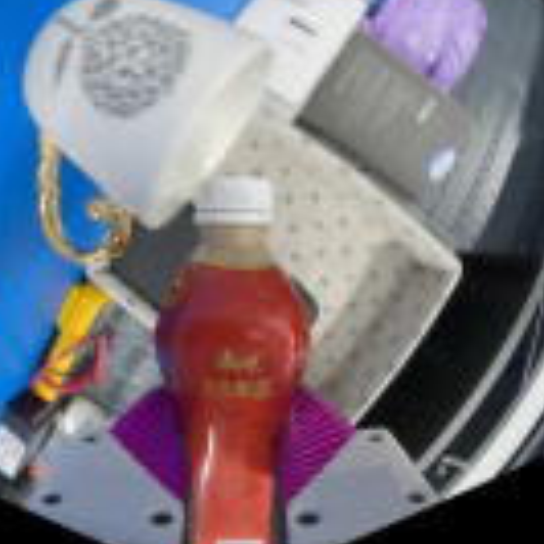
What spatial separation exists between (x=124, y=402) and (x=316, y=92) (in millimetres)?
494

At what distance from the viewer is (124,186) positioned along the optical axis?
0.10 metres

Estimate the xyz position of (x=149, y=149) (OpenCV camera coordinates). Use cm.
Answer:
(-3.4, -3.5, 9.3)

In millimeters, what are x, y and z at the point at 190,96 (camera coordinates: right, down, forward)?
(-22, -48, 88)

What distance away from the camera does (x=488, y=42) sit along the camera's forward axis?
0.63m

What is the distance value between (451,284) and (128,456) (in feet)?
1.28

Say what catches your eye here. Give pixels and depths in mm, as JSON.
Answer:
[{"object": "pale tray", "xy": [341, 251], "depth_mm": 444}]

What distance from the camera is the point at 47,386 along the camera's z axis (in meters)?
0.35

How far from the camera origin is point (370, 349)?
44.4 centimetres

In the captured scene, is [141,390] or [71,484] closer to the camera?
[71,484]

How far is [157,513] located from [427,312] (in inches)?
15.23

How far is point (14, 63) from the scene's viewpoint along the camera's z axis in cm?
9.4

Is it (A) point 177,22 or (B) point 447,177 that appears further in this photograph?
(B) point 447,177

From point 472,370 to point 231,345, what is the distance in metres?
0.41

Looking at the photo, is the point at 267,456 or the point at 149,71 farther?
the point at 267,456

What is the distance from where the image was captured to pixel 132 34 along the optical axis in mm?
89

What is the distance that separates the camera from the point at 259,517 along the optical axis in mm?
114

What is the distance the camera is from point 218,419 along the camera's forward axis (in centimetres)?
10.4
